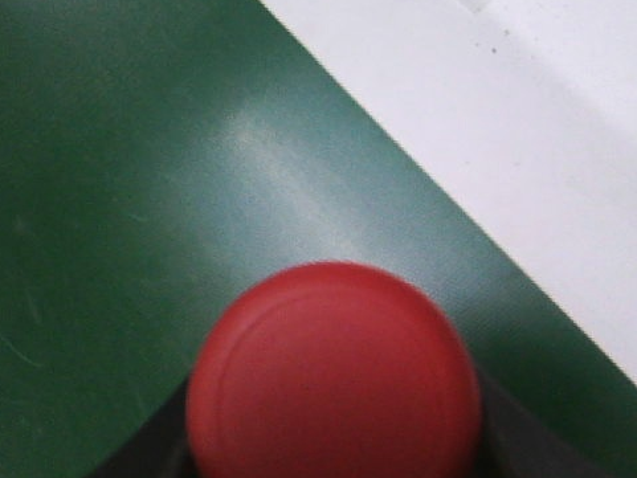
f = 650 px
| camera depth of the surface at (476, 110) | 23.2cm |
| the surface at (477, 449) z distance from camera | 8.5cm |
| the surface at (86, 142) or the surface at (405, 419) nearer camera | The surface at (405, 419) |
| farther target (the surface at (325, 358), the surface at (61, 164)) | The surface at (61, 164) |
| lens-to-surface at (347, 138) distance | 16.4cm |
